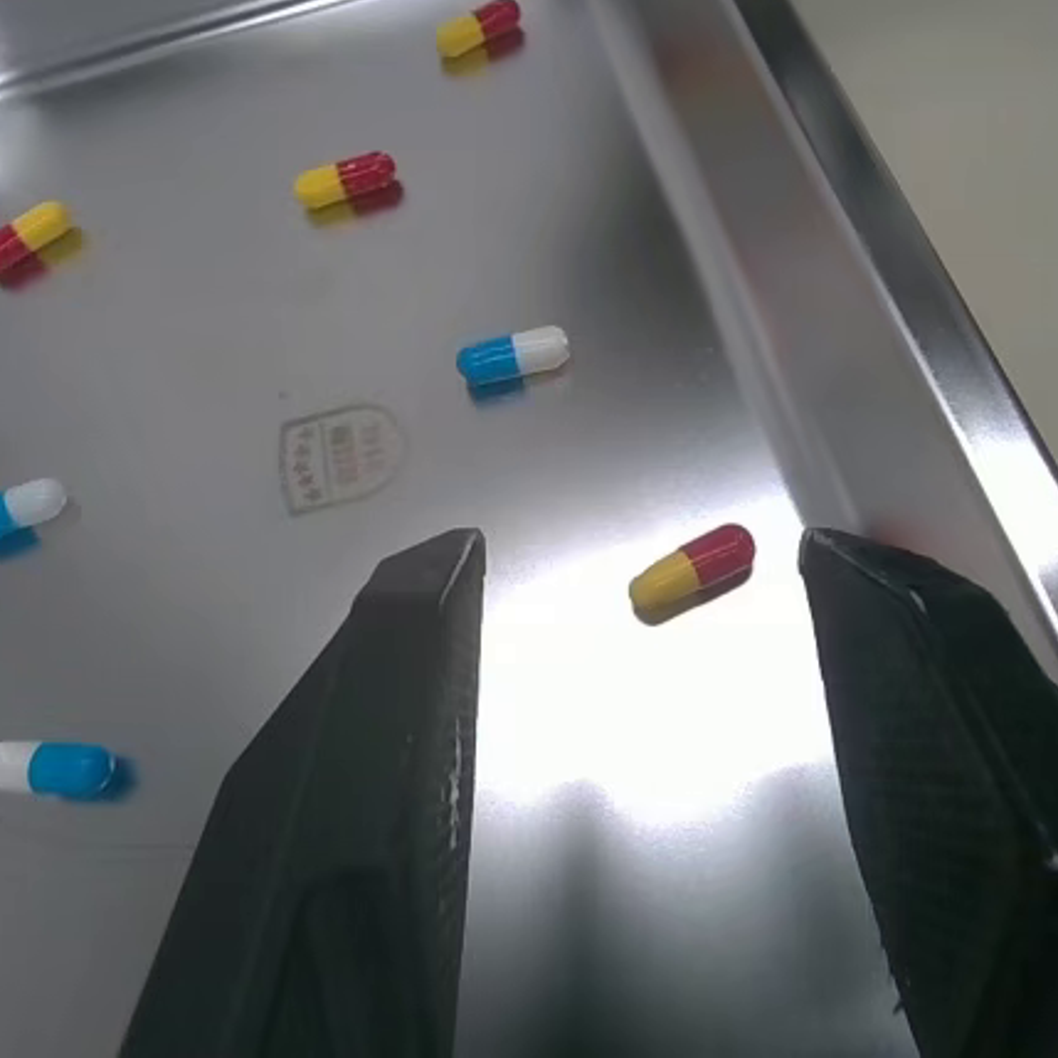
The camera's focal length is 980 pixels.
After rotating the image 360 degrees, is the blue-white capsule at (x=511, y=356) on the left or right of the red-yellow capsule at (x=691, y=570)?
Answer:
Left.
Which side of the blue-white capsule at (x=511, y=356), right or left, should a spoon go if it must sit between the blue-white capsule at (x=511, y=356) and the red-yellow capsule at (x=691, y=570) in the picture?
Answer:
Right.
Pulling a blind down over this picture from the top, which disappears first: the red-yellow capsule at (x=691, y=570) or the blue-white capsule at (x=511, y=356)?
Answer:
The blue-white capsule.
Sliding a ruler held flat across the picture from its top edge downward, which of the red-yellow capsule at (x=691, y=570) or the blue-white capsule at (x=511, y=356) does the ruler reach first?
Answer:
The blue-white capsule.
